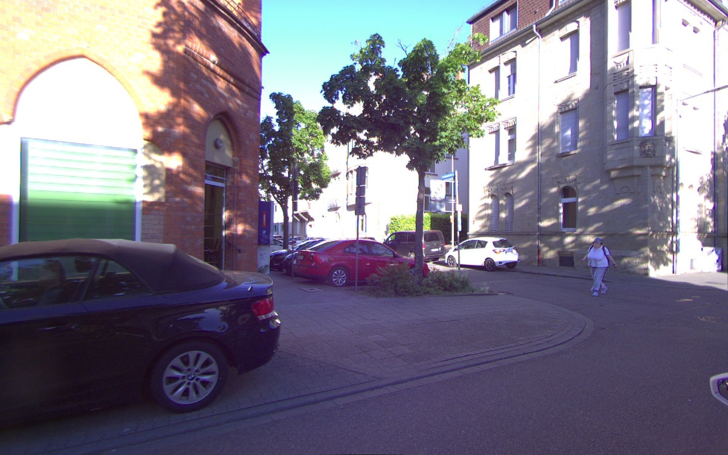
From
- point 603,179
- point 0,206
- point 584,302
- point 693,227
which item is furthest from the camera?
point 693,227

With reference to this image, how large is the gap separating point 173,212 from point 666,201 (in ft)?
61.7

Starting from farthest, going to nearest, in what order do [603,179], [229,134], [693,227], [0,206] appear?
[693,227]
[603,179]
[229,134]
[0,206]

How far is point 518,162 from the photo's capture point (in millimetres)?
19860

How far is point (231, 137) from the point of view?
8.26 m

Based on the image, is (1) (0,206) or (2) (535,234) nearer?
(1) (0,206)

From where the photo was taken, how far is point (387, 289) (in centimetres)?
1007

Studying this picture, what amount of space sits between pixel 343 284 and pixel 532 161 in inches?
530

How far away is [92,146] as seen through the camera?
6034mm

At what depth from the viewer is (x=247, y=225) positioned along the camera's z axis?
859 cm

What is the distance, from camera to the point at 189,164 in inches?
267

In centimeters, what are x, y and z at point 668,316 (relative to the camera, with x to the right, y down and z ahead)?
(580, 159, 718)

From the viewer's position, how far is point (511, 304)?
841 cm

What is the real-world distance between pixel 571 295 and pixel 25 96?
39.3 feet

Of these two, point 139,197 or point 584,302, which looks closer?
point 139,197

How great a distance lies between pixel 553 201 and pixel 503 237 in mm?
3113

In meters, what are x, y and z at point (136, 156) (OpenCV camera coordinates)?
(-3.87, -1.19, 6.28)

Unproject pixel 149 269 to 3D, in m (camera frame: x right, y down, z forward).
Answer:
(-1.86, 0.32, 3.20)

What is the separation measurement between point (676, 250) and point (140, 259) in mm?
20331

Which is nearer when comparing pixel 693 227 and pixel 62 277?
pixel 62 277

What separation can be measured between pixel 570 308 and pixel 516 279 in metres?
5.49

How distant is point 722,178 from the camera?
1830 centimetres

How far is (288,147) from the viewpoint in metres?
20.9
